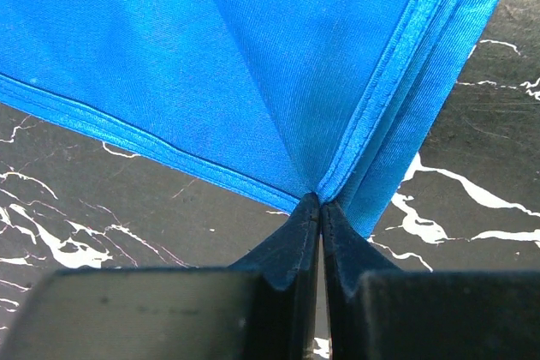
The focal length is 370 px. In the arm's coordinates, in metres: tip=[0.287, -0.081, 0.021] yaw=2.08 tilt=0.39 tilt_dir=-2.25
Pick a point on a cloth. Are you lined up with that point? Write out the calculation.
Cloth: at (258, 64)
Where the gripper would land: (323, 189)
Gap right in the picture ≈ -0.022 m
Gap up in the picture ≈ 0.052 m
Picture right, in the arm's axes = (cos(yaw), sin(yaw)) = (cos(2.08), sin(2.08)) = (-0.487, 0.873)
Picture up, in the arm's axes = (-sin(yaw), cos(yaw)) = (-0.873, -0.487)
Move = gap right · picture right + gap up · picture up = -0.022 · (-0.487, 0.873) + 0.052 · (-0.873, -0.487) = (-0.035, -0.045) m
New position = tip + move = (0.287, -0.081) + (-0.035, -0.045) = (0.252, -0.126) m
Length of the move = √((-0.035)² + (-0.045)²) = 0.057 m
Lined up (within 0.02 m)? 0.057 ≥ 0.02, so no
